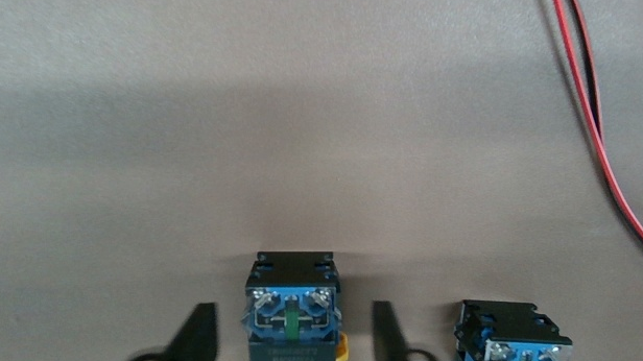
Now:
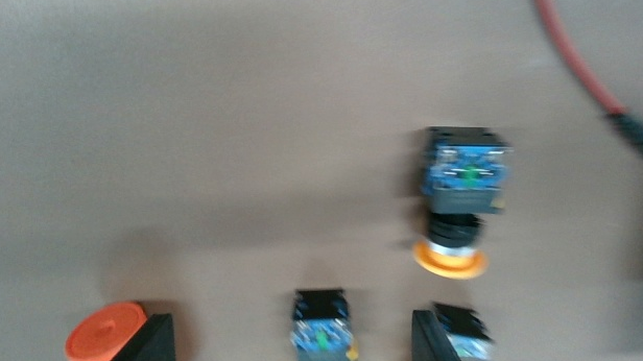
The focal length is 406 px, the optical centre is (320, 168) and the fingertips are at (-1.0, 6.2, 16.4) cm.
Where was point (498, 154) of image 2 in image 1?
[557, 353]
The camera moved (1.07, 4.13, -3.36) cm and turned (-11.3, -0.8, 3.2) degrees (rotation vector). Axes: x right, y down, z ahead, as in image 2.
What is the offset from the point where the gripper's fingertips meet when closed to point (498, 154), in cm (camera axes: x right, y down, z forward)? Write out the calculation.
Same point in image 1: (557, 353)
Lens distortion: small
Without the rotation = (557, 353) rotated by (11.3, 0.8, -3.2) degrees = (557, 252)
Parallax in y = 252 - 154 = 98 px
Pixels from centre = 252 - 168 = 84 px
Depth = (focal length * move down - pixels from centre * move ahead) / parallax = (406 * 4.13 - 84 * (-3.36)) / 98 = (1676.78 - (-282.24)) / 98 = 1959.02 / 98 = 20.0 cm
Right of the camera = (x - centre x) * depth / focal length = (498 - 320) * 20.0 / 406 = 8.8 cm
Down from the camera = (y - centre y) * depth / focal length = (154 - 168) * 20.0 / 406 = -0.7 cm
Offset = (right, down, depth) - fingertips = (8.8, -0.7, 20.0) - (-1.0, 6.2, 16.4) = (9.8, -6.9, 3.6) cm
Between the fingers? no
